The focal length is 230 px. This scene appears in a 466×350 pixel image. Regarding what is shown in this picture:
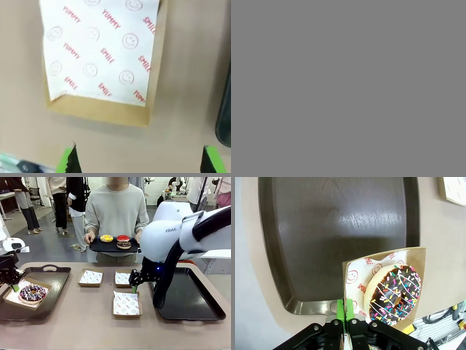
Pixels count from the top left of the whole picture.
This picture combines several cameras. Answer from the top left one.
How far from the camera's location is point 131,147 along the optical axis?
0.963ft

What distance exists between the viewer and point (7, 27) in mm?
277

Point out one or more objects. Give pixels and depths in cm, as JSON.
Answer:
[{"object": "empty box", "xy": [99, 54], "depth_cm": 25.8}]

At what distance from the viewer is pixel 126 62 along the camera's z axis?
25.4 centimetres

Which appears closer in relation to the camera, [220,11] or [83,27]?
[220,11]

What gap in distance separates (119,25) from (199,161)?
203mm

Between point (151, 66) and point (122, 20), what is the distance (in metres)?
0.060

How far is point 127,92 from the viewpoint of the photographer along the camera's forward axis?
0.267 m

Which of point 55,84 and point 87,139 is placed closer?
point 55,84

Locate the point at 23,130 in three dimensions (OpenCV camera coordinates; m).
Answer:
(-0.146, 0.068, 0.331)

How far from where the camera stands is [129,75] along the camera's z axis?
259 mm

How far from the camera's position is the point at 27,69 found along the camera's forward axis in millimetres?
291

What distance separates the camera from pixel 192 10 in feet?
0.721

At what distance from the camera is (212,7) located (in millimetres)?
213

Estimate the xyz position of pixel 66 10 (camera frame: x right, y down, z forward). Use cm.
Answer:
(-5.4, -8.3, 23.3)

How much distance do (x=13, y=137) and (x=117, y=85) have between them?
0.207 meters

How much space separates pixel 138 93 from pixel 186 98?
56 millimetres

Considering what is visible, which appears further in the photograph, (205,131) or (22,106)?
(22,106)
